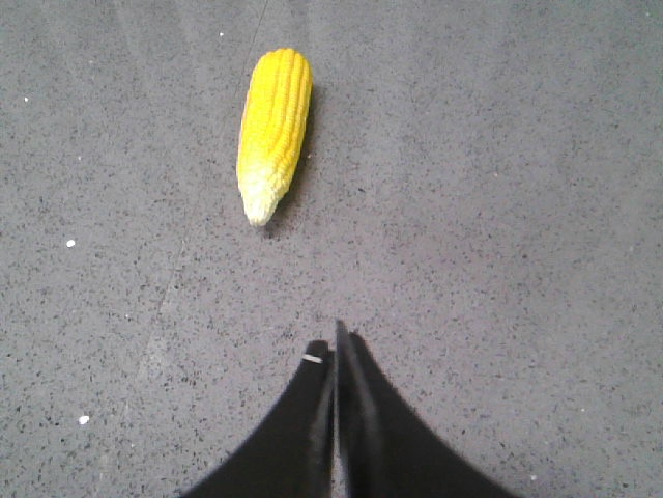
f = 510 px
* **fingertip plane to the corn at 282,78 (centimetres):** 33.0
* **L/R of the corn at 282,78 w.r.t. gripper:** left
